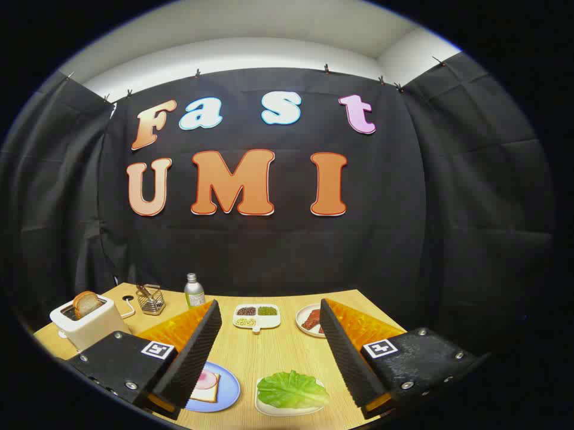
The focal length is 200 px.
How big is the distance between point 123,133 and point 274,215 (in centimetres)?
113.5

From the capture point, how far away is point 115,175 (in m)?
0.816

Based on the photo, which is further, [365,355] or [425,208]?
[425,208]

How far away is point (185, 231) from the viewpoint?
83.7 cm

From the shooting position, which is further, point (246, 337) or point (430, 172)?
point (430, 172)

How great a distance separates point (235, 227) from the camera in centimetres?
83.7

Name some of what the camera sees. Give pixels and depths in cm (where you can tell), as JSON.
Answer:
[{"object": "bottle", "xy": [194, 291], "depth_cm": 52.6}, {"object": "wooden table", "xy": [266, 352], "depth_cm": 40.9}, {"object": "white tray", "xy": [266, 408]}, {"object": "wire basket", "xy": [150, 299]}, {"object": "blue plate", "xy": [228, 391]}, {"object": "white toaster", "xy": [87, 325]}]

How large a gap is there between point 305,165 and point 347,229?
0.375 metres

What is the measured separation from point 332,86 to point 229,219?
983 mm

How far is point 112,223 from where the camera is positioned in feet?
2.692

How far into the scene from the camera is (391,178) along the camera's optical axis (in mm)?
862

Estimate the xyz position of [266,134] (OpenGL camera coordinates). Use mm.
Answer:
(-87, 421, -821)

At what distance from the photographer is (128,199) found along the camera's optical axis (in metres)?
0.833

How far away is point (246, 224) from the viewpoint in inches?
33.02

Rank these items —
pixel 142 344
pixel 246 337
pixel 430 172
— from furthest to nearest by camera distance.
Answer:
pixel 430 172 → pixel 246 337 → pixel 142 344

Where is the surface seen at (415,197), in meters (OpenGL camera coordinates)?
(0.664, 0.107, -0.852)

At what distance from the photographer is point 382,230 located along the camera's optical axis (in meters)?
0.874

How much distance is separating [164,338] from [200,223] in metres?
0.831
